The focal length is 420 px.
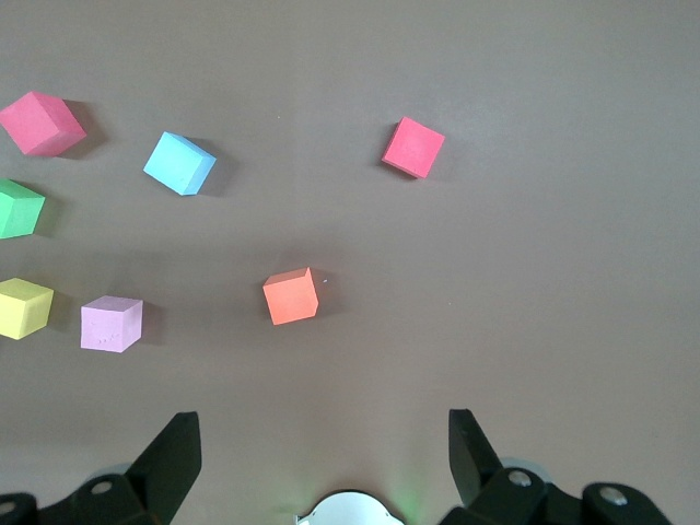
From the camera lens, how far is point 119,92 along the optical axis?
1.954 ft

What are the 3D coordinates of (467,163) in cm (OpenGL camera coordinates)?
(16.7, 14.7, -61.5)

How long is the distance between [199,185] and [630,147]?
24.70 inches

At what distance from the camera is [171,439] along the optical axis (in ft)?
0.418

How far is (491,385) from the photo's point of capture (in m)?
0.686

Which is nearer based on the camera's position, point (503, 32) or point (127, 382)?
point (503, 32)

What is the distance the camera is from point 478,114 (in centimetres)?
60.1

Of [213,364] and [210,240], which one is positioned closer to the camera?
[210,240]

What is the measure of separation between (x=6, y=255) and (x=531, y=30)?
837 mm

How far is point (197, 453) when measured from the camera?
149 millimetres

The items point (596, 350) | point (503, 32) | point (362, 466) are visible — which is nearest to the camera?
point (503, 32)

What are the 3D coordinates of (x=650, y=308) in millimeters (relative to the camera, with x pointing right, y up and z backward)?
(467, -70, -658)

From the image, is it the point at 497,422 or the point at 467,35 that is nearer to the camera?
the point at 467,35

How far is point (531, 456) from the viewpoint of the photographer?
0.713 m

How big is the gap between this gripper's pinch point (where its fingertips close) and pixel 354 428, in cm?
58.0

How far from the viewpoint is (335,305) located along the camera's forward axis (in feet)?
2.165

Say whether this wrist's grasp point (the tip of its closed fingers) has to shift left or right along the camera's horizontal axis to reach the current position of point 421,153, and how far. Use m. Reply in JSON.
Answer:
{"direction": "right", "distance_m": 0.102}

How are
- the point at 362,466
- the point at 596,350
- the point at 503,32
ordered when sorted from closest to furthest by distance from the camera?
1. the point at 503,32
2. the point at 596,350
3. the point at 362,466

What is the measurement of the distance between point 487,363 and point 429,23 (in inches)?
20.20

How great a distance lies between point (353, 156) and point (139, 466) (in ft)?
1.790

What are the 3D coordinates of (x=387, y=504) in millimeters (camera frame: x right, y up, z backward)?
(61, -419, -733)

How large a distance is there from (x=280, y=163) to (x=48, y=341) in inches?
18.53

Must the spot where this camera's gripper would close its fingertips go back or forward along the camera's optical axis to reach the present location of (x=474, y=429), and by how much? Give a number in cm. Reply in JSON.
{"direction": "back", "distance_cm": 3.2}

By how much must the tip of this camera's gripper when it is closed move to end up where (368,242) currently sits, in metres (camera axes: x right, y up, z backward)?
(0.034, 0.093, -0.476)

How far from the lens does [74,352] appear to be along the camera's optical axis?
2.213ft

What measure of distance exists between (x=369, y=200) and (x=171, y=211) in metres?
0.296

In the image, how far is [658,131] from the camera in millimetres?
603
